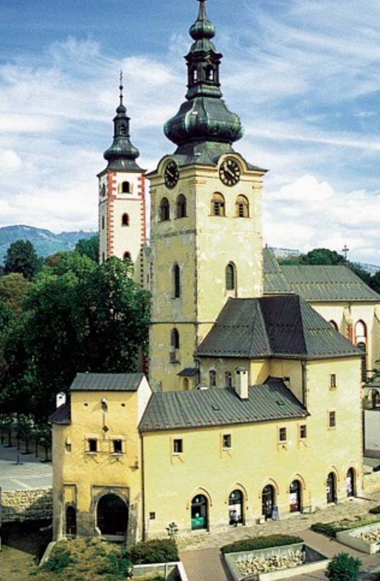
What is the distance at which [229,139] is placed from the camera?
175 ft

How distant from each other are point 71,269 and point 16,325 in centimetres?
657

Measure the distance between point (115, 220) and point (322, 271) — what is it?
827 inches

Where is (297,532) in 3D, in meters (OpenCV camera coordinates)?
(5.17, 11.60, 40.35)

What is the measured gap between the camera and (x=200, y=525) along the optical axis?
40470 millimetres

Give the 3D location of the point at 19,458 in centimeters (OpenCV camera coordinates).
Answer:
(-1199, 1183, 5916)

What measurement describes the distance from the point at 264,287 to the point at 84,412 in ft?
86.3

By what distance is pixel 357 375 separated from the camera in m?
48.2

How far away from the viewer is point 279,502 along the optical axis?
1694 inches

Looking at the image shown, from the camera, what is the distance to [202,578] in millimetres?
34347

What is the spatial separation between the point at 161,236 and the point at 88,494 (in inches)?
763

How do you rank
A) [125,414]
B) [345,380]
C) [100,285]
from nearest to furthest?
[125,414] < [345,380] < [100,285]

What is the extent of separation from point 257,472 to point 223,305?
12.2 metres

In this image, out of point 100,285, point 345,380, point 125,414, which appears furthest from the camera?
point 100,285

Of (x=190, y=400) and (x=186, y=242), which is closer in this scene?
(x=190, y=400)

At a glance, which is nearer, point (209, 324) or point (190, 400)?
point (190, 400)

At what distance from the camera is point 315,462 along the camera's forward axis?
44977mm

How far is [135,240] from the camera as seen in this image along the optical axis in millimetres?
79501

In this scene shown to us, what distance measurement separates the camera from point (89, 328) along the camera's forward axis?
198 ft

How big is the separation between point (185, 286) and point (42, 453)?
1871 cm

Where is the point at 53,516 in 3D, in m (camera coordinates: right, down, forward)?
(-6.55, 10.87, 40.35)

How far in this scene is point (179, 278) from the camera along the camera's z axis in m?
52.1

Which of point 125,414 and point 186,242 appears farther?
point 186,242
